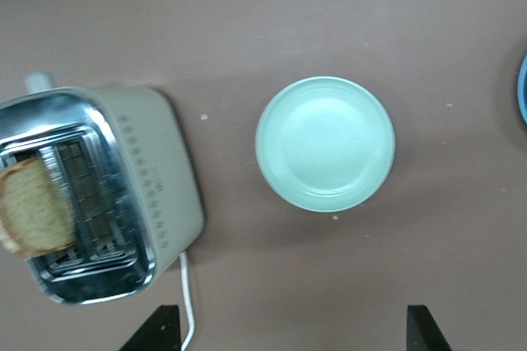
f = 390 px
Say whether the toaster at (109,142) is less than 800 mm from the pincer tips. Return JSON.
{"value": true}
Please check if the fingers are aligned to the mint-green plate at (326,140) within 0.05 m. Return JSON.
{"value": false}
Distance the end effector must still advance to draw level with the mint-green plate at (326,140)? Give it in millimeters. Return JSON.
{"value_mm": 421}
